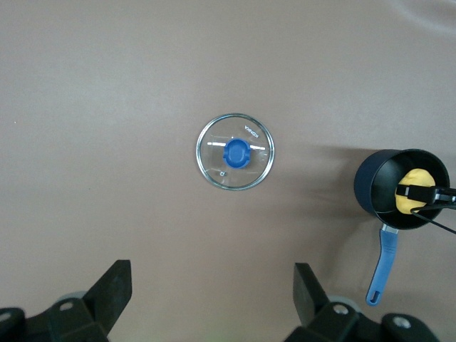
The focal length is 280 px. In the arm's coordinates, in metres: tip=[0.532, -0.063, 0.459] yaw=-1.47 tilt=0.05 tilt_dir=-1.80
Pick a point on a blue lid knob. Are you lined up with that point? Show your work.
Blue lid knob: pixel (236, 153)
Where the gripper would land: (216, 180)
Gap right in the picture ≈ 0.044 m
Gap up in the picture ≈ 0.061 m
Picture right, in the arm's axes = (cos(yaw), sin(yaw)) = (cos(-1.47), sin(-1.47)) = (0.101, -0.995)
Picture up, in the arm's axes = (-sin(yaw), cos(yaw)) = (0.995, 0.101)
Move = gap right × picture right + gap up × picture up = 0.044 × (0.101, -0.995) + 0.061 × (0.995, 0.101) = (0.065, -0.038) m
Target = tip + move = (0.532, -0.063) + (0.065, -0.038) = (0.597, -0.101) m
Length of the move = √(0.065² + (-0.038)²) = 0.075 m
Lined up (within 0.02 m)? 0.075 ≥ 0.02, so no
